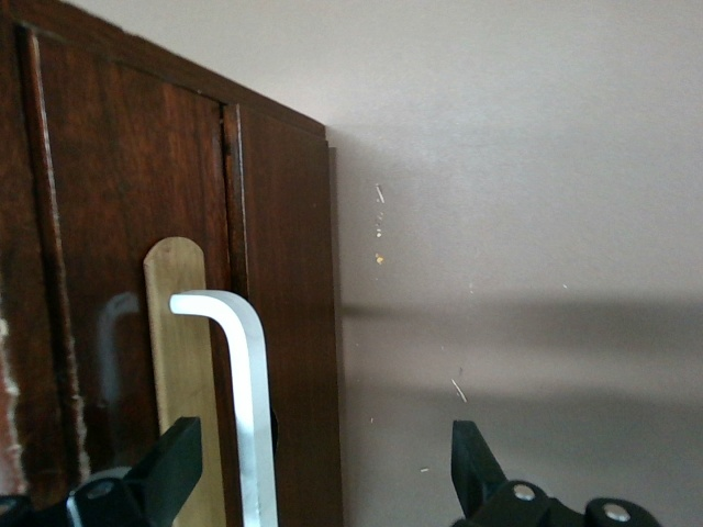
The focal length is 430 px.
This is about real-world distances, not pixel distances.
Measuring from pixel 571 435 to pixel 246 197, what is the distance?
0.240 m

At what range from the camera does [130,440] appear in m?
0.142

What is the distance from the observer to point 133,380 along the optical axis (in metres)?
0.143

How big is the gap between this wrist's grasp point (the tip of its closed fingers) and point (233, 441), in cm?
4.5

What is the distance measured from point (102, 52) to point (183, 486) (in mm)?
140

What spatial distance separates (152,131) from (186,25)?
225 millimetres

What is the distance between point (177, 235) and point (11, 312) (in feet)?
0.198

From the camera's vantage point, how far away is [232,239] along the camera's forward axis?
19.2cm

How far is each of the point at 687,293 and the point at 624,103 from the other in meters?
0.111

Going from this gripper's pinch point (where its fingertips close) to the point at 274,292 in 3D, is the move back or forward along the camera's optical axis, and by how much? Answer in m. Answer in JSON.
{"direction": "forward", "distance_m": 0.054}

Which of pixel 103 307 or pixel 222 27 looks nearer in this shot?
pixel 103 307

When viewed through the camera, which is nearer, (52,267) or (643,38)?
(52,267)

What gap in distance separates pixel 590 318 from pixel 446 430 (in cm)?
11.9

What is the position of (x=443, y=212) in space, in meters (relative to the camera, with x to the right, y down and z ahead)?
(0.057, -0.036, 0.273)

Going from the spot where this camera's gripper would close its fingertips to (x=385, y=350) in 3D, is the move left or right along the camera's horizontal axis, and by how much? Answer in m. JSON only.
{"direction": "right", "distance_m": 0.031}

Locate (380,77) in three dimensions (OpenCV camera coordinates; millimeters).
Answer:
(17, -124, 276)

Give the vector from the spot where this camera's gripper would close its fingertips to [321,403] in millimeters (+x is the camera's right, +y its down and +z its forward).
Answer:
(-12, 28, 118)

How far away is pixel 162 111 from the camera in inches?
6.08

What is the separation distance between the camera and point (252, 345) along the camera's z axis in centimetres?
15.2

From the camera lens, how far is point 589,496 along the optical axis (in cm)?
26.4

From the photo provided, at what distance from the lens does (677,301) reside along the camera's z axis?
0.773 feet

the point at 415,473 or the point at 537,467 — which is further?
the point at 415,473

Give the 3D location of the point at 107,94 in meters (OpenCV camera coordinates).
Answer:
(-0.078, -0.055, 0.134)

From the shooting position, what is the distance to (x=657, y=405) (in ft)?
0.804

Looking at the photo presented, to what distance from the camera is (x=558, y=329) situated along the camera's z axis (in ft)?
0.848

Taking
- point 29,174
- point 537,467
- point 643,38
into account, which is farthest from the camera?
point 537,467

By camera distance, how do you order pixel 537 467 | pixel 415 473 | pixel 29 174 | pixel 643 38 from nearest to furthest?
pixel 29 174, pixel 643 38, pixel 537 467, pixel 415 473
